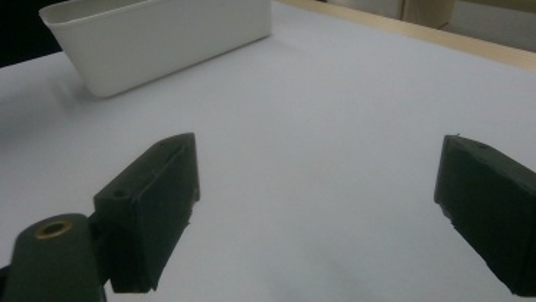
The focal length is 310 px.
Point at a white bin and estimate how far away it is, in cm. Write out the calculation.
Position in the image: (135, 32)
Edge pixels: (66, 54), (268, 5)
Apparent size = sqrt((268 - 66)^2 + (54 - 5)^2) = 208 px
Real size: about 25.5 cm
Depth = focal length * real size / apparent size = 310 * 25.5 / 208 = 38.0 cm
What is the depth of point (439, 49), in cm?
40.2
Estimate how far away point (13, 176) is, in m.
0.28
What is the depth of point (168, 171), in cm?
7.7
